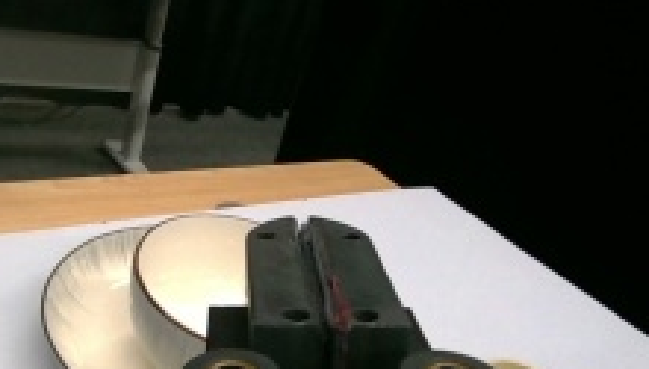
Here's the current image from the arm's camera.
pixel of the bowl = (184, 276)
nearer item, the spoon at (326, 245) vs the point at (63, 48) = No spoon in view
